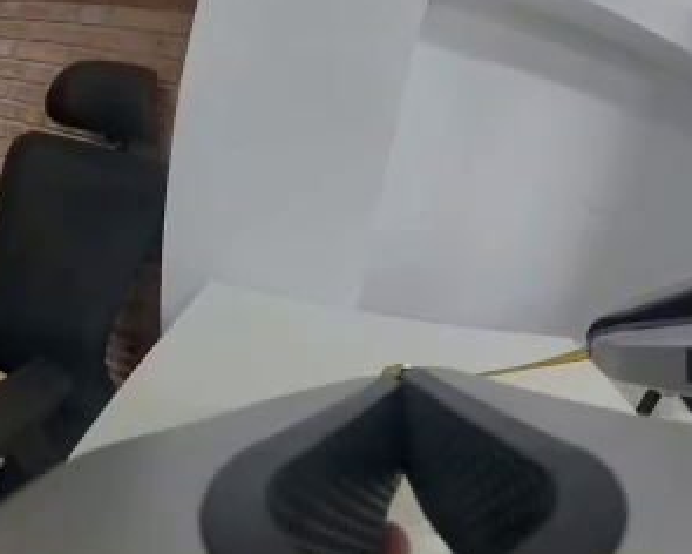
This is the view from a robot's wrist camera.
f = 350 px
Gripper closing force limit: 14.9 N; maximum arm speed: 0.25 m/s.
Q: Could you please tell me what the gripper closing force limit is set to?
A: 14.9 N
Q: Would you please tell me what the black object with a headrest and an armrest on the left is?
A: It is an office chair.
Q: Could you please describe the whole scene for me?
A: A gripper with two grey, ridged fingers is over a white surface, holding the end of a thin yellow strip that stretches to a grey and black object on the right. White panels stand behind the surface. On the left there is a black office chair with a headrest in front of a brick-patterned wall or floor.
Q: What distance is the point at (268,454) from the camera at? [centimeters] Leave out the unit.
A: 7
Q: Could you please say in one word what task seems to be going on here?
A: Measuring
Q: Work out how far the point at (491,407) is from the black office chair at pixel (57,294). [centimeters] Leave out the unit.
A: 81
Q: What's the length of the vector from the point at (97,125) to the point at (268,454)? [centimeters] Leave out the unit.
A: 88
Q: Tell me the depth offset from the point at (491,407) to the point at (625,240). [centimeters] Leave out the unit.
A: 68
